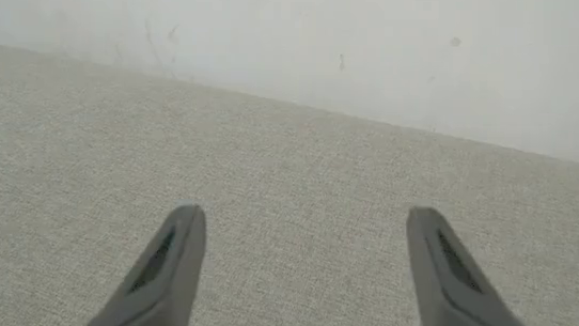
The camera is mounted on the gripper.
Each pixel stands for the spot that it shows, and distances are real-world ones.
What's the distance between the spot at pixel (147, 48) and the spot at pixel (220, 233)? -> The straight-line distance between the spot at pixel (147, 48) and the spot at pixel (220, 233) is 47.4 cm.
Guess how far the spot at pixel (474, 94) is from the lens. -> Looking through the camera, the spot at pixel (474, 94) is about 58.1 cm away.
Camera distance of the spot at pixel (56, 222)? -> In camera coordinates, the spot at pixel (56, 222) has a depth of 32.4 cm.
